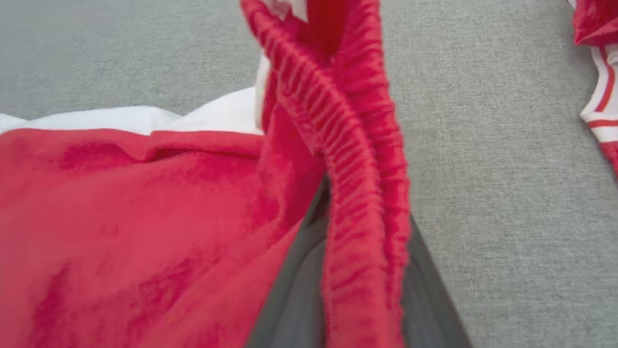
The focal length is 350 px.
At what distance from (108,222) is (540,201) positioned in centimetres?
19.1

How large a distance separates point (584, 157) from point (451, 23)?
0.12 metres

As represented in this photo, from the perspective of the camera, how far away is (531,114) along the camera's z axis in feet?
0.55

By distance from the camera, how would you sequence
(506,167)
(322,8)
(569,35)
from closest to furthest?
1. (322,8)
2. (506,167)
3. (569,35)

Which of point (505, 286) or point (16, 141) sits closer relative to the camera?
point (505, 286)

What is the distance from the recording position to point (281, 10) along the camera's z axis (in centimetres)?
8.3

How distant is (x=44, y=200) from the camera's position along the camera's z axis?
17.4 centimetres

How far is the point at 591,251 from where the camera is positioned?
0.13 metres

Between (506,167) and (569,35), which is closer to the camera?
(506,167)

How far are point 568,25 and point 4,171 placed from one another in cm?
33.4

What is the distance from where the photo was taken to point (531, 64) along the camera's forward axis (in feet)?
0.60

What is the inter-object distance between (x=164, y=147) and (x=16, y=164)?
0.293 ft

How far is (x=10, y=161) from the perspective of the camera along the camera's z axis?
0.644ft

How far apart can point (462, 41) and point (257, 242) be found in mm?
169

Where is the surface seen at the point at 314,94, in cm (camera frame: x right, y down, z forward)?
(0.1, -1.9, 8.1)

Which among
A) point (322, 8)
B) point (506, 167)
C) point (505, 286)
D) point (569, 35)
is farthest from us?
point (569, 35)

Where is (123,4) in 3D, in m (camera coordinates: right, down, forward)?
(-0.165, -0.151, 0.313)

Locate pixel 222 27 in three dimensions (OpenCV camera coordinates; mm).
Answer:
(-63, -108, 256)

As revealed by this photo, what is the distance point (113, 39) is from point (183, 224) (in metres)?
0.19

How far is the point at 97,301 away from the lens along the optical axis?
0.15 metres

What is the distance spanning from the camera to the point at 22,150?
19.5 cm

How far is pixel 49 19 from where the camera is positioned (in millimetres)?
317
